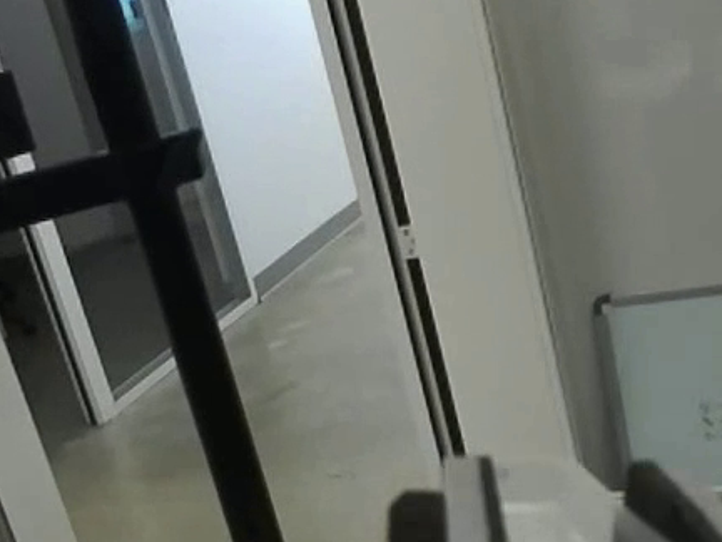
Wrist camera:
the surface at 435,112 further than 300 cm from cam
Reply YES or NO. NO.
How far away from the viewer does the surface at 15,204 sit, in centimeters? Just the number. 67.2
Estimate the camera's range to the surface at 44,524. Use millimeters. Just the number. 1342
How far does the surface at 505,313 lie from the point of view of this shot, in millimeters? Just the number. 1912
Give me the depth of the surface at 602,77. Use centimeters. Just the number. 190.0
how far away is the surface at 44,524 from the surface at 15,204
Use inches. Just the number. 29.9
